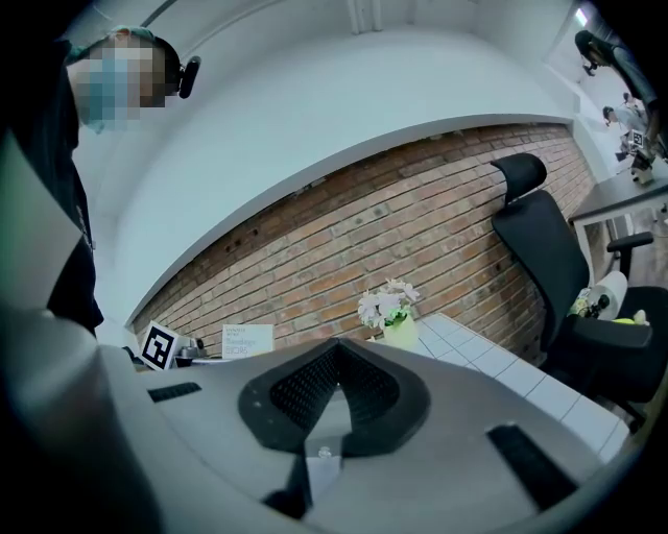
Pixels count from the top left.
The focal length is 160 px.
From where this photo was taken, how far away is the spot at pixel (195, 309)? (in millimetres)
778

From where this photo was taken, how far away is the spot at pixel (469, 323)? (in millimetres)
512

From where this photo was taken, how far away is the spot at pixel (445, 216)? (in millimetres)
553

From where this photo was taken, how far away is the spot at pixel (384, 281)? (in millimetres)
588

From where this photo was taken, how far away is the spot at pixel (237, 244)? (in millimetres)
724

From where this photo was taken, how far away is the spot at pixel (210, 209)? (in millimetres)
589

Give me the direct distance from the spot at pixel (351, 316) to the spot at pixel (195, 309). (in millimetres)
960

